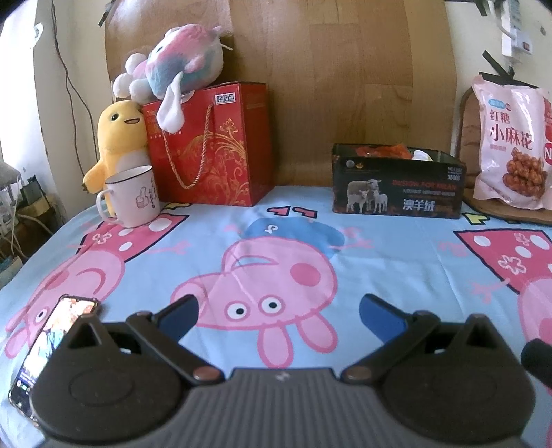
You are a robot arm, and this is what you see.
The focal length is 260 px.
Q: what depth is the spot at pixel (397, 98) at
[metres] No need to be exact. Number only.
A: 0.38
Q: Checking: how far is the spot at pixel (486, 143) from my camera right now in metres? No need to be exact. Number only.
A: 0.33
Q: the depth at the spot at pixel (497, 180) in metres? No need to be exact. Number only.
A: 0.33
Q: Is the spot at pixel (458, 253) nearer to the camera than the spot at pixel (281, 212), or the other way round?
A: spot at pixel (458, 253)
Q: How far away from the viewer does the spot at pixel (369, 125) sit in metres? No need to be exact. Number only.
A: 0.42
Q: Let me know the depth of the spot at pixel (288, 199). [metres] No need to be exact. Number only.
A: 0.41
